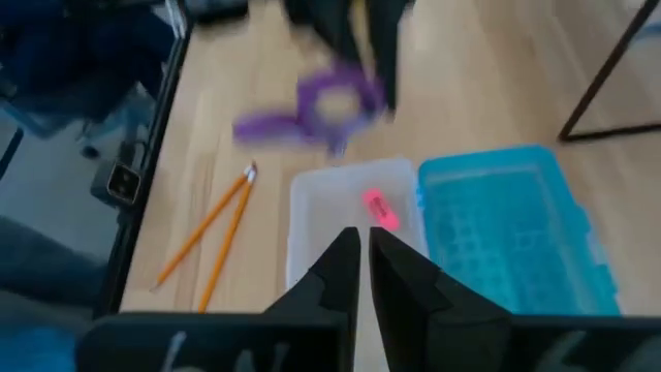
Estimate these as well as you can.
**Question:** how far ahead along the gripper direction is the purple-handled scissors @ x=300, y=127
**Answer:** 6.2 centimetres

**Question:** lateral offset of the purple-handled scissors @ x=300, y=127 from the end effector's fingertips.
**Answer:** left 2.5 centimetres

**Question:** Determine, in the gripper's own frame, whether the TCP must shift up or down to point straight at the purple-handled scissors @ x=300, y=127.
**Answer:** up

